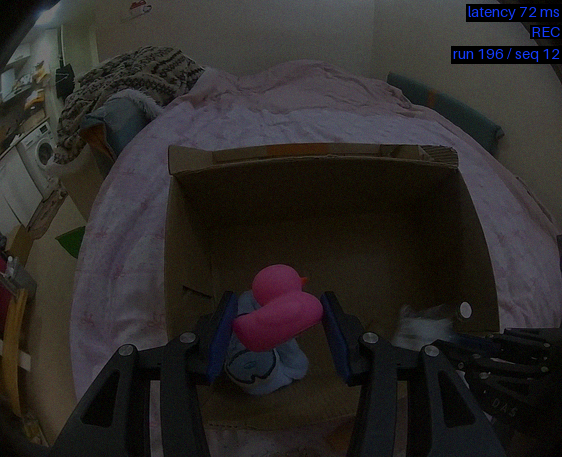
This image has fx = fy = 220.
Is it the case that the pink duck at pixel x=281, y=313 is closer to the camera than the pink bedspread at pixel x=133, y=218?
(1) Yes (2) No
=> 1
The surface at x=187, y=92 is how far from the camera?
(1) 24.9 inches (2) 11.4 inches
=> 1
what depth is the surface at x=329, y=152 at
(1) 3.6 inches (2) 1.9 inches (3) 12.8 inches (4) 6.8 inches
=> 3
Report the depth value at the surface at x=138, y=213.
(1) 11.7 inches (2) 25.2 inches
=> 1
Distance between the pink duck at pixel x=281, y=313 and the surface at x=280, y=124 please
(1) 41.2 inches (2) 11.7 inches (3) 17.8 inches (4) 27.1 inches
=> 4
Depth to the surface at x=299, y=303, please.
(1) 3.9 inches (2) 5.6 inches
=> 1
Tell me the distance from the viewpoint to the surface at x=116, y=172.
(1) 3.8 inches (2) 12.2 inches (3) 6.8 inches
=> 2
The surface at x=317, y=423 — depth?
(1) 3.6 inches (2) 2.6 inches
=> 1
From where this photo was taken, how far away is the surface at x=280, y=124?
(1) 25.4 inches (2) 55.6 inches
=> 1
